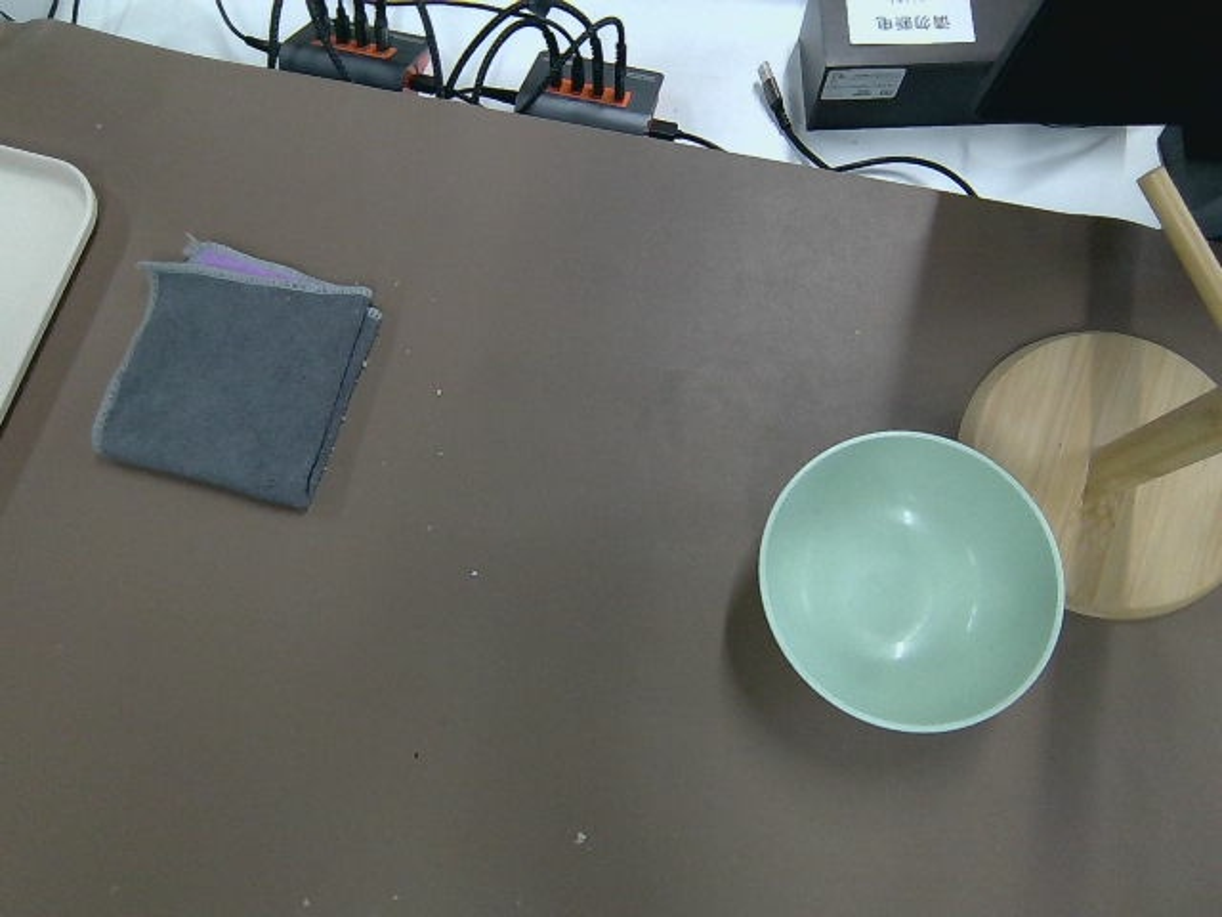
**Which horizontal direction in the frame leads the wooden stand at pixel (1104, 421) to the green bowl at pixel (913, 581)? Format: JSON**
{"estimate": "left"}

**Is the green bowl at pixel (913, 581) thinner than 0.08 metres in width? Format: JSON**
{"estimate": false}

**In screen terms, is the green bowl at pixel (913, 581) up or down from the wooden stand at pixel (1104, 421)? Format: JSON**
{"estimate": "down"}

